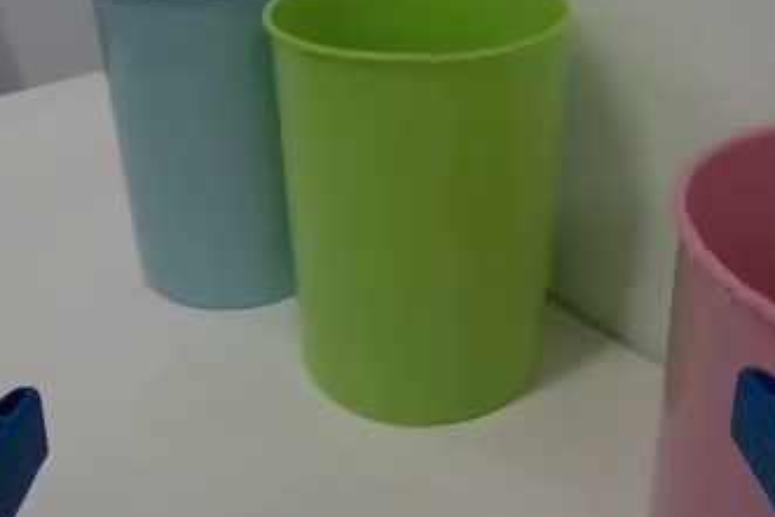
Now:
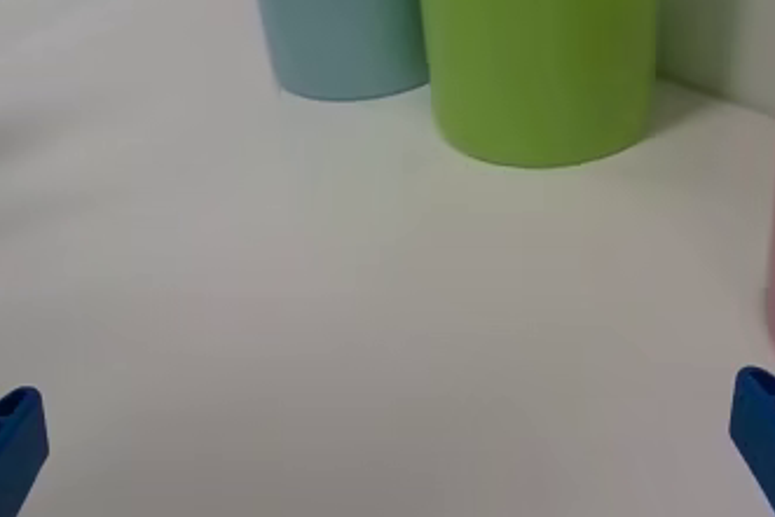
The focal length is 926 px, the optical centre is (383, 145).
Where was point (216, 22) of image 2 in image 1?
[99, 188]
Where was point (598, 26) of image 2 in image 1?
[478, 284]
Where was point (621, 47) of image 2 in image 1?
[505, 303]
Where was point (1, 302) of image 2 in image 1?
out of view
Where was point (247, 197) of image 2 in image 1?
[78, 440]
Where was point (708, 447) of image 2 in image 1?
out of view
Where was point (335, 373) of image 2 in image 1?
out of view
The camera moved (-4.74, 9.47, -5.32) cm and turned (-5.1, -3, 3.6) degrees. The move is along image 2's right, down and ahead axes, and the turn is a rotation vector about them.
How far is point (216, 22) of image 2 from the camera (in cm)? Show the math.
Match in image 1: (99, 188)
Lens distortion: small
Corrected for the turn = (99, 188) rotated by (5.1, 3, -3.6) degrees = (152, 122)
Parallax in y = 122 - 22 = 100 px
Pixels from centre = 122 - 145 = -23 px
Depth = (focal length × move down - pixels from centre × move ahead) / parallax = (926 × 9.47 - (-23) × (-5.32)) / 100 = (8769.22 - 122.36) / 100 = 8646.86 / 100 = 86.5 cm
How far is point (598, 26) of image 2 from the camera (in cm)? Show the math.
Match in image 1: (478, 284)
Lens distortion: small
Corrected for the turn = (478, 284) rotated by (5.1, 3, -3.6) degrees = (532, 194)
Parallax in y = 194 - 26 = 168 px
Pixels from centre = 194 - 145 = 49 px
Depth = (focal length × move down - pixels from centre × move ahead) / parallax = (926 × 9.47 - 49 × (-5.32)) / 168 = (8769.22 - (-260.68)) / 168 = 9029.9 / 168 = 53.7 cm
